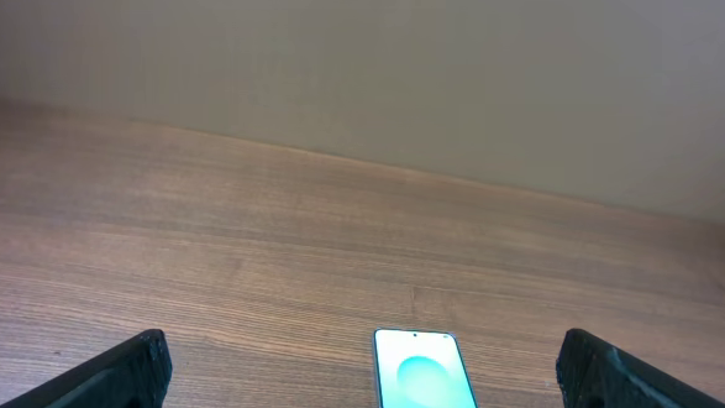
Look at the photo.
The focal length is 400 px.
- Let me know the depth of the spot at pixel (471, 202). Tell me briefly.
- Its depth is about 566 mm.
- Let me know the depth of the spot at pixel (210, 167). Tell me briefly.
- Its depth is about 513 mm.
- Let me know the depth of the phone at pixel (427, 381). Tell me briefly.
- Its depth is about 292 mm.
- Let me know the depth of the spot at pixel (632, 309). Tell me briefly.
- Its depth is about 418 mm.
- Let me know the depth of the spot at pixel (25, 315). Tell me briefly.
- Its depth is about 283 mm.
